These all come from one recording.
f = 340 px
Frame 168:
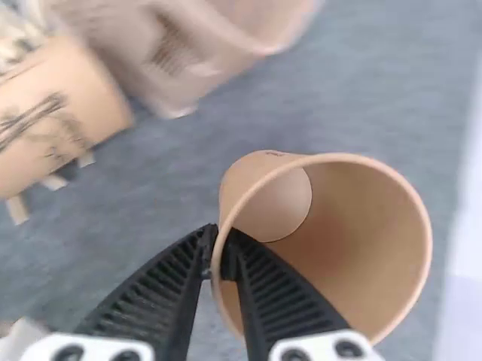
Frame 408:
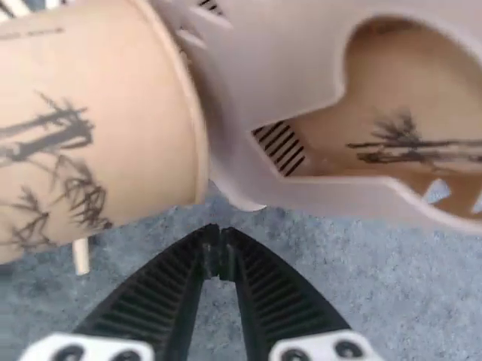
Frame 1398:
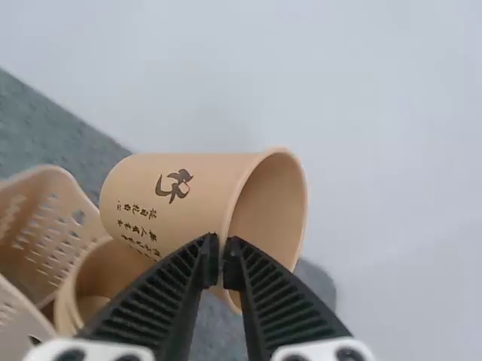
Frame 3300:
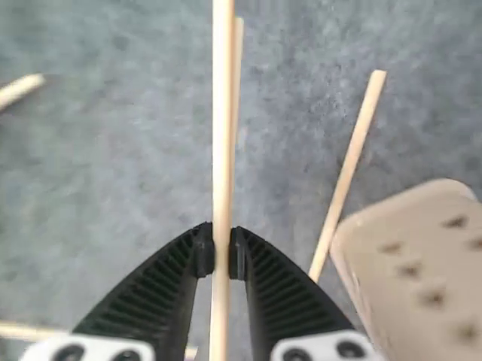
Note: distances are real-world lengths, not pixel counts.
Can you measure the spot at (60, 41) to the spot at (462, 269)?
18.3 cm
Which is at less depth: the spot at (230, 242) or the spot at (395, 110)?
the spot at (230, 242)
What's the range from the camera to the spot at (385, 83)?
15.4 cm
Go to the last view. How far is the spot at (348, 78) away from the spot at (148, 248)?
13.0 cm
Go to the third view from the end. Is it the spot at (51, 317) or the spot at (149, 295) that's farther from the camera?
the spot at (51, 317)
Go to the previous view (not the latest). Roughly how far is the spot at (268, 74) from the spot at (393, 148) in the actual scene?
19.3 cm
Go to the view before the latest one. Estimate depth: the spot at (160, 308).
9.0 cm
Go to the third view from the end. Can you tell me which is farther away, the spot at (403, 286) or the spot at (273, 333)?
the spot at (403, 286)
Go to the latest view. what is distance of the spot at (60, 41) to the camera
14.5 cm
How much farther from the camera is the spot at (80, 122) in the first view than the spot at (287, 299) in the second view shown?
11.6 cm
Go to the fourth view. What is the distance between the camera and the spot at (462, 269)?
12.6 cm
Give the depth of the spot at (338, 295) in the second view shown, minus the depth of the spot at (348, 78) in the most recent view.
5.7 cm
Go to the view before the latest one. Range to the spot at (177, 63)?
41.4 cm
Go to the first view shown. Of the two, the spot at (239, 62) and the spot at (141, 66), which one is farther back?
the spot at (141, 66)
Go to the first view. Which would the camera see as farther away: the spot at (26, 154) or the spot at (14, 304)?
the spot at (14, 304)
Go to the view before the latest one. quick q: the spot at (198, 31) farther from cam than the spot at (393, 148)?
no
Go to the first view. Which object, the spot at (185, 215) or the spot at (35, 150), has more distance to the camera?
the spot at (185, 215)
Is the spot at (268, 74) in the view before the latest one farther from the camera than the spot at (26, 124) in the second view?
yes
